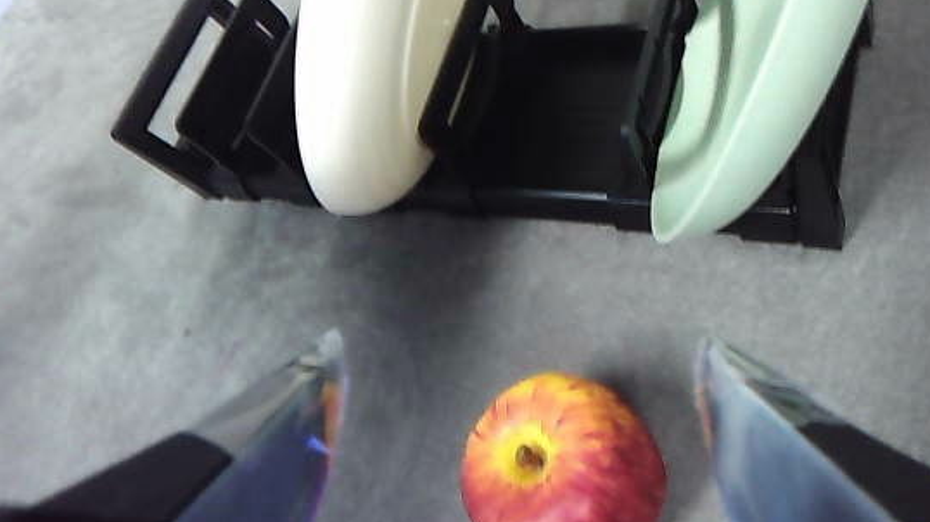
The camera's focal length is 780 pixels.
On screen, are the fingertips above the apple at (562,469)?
yes
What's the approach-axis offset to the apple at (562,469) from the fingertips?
10.6 centimetres
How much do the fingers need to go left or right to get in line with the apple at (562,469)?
right by 1.4 centimetres
